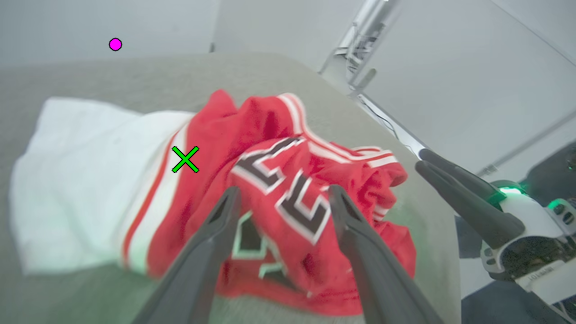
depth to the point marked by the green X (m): 0.139
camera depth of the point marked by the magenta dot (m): 0.355
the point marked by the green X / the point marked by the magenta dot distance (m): 0.374
